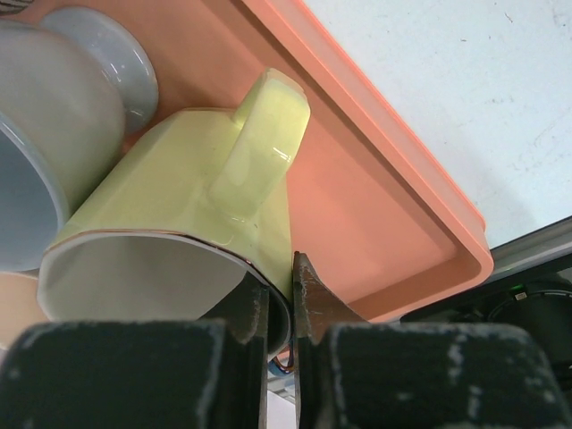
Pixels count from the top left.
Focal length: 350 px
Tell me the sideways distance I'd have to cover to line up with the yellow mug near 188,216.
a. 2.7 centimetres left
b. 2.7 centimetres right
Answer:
a
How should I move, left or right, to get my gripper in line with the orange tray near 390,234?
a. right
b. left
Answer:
a
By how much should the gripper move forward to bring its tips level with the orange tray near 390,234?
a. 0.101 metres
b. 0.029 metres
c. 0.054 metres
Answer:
c
